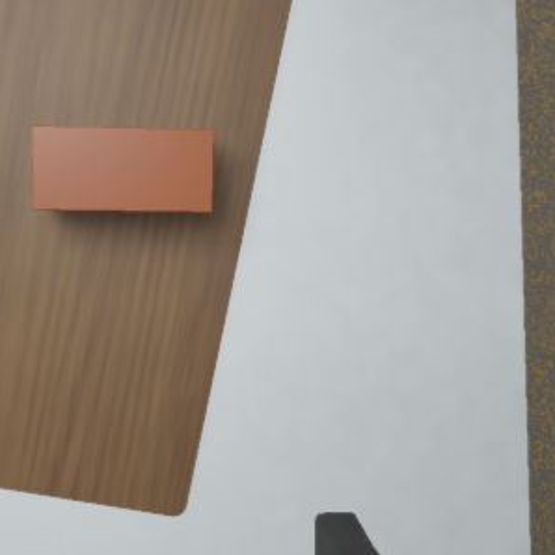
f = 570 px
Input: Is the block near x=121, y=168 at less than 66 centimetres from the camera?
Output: yes
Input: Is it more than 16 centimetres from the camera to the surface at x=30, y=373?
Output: yes
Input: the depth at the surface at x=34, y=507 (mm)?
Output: 396
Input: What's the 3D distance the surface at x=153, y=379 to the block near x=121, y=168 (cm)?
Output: 15.4
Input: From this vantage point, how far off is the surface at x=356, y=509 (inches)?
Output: 17.6
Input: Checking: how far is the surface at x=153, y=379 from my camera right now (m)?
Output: 0.400
